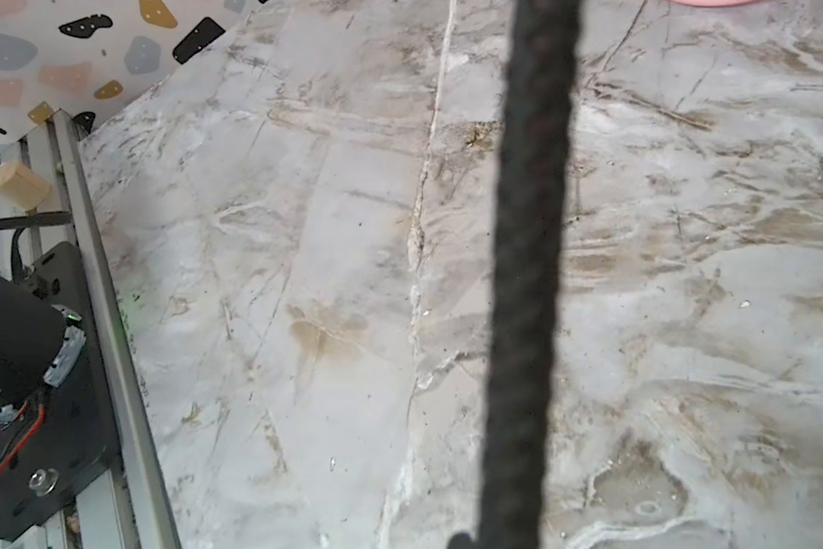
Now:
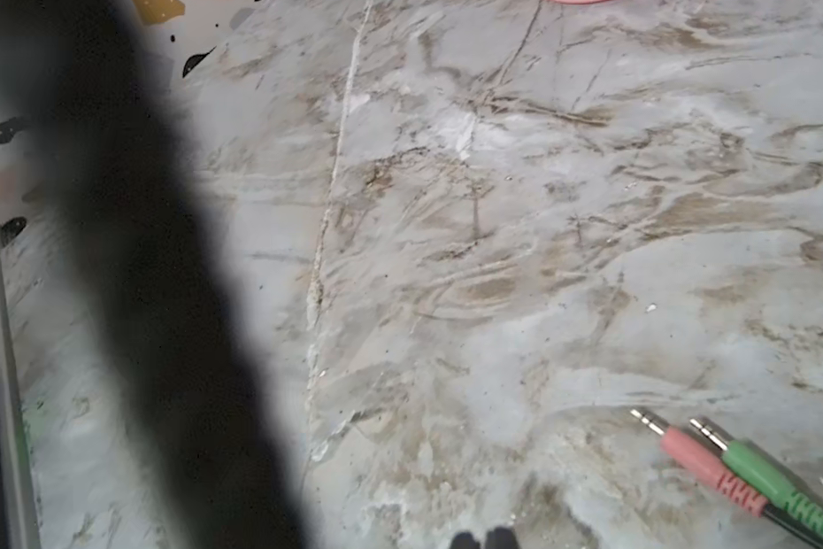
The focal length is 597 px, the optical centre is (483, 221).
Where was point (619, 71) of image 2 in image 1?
[725, 80]
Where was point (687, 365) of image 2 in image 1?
[775, 359]
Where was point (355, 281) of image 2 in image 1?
[456, 233]
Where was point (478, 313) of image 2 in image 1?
[579, 282]
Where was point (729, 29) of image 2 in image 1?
out of view
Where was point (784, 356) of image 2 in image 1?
out of view
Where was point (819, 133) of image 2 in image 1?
out of view
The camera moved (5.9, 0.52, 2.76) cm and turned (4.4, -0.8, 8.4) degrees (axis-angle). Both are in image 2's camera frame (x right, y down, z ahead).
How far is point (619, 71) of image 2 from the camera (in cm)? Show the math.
Same point in image 1: (725, 80)
Lens distortion: small, but non-square pixels can throw off triangulation
Depth ≈ 31.3 cm
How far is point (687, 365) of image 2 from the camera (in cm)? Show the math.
Same point in image 1: (775, 359)
Lens distortion: small, but non-square pixels can throw off triangulation
Depth ≈ 21.2 cm
